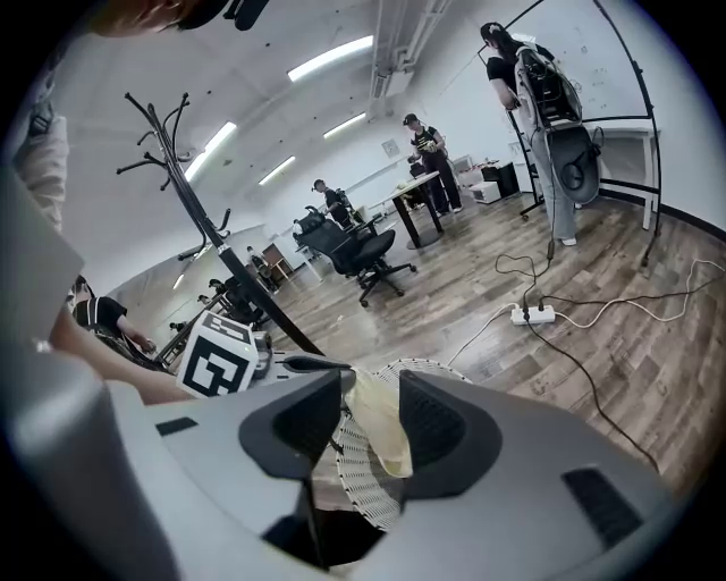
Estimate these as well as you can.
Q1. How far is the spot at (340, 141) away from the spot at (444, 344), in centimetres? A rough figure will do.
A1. About 607 centimetres.

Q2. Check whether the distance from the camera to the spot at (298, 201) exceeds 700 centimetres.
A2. No.

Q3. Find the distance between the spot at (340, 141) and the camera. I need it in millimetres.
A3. About 4236 millimetres.

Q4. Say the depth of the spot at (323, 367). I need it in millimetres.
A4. About 219 millimetres.

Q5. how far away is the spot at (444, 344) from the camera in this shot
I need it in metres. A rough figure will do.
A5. About 0.88 metres.

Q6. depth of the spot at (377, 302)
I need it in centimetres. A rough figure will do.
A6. About 159 centimetres.

